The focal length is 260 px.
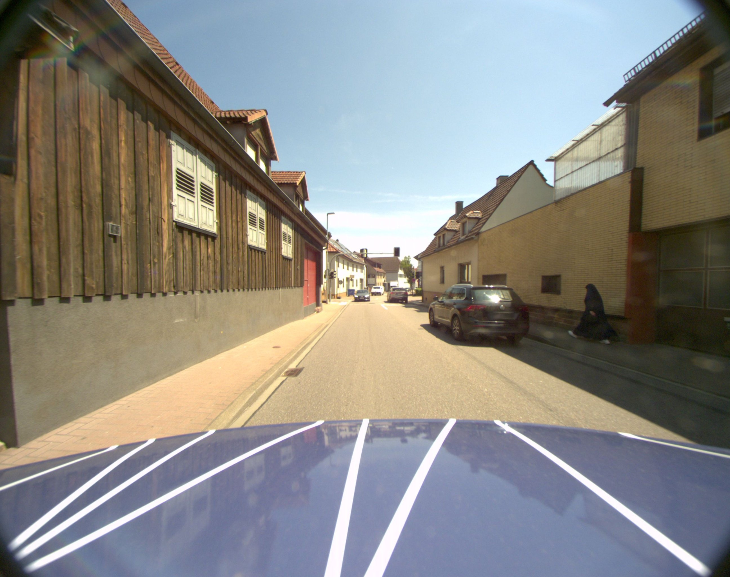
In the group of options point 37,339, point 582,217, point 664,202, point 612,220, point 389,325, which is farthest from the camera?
point 389,325

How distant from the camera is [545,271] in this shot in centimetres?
935

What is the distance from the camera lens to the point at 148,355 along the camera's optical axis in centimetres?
365

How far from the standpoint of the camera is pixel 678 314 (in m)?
5.91

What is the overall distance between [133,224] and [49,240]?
95 cm

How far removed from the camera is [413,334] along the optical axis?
29.3 feet

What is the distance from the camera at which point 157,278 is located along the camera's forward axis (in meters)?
3.75

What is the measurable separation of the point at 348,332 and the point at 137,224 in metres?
7.03

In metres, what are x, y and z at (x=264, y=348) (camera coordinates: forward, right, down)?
(6.64, -2.64, 1.46)

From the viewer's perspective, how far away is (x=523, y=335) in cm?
577

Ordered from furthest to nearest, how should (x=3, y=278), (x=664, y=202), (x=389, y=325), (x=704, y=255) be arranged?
(x=389, y=325), (x=664, y=202), (x=704, y=255), (x=3, y=278)

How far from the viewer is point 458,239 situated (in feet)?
59.2

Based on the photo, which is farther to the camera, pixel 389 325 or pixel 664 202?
pixel 389 325

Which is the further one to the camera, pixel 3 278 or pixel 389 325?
pixel 389 325

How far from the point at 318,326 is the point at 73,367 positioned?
7.94m

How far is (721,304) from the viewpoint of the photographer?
518 centimetres

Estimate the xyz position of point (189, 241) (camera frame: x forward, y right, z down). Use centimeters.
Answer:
(442, -305, -86)

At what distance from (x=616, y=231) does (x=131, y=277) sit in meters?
10.2

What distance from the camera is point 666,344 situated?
6.16 metres

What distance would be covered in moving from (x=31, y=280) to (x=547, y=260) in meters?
11.8

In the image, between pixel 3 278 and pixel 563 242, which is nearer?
pixel 3 278

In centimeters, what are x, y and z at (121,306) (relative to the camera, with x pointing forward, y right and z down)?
(324, -309, 19)

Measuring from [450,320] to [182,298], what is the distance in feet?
21.3
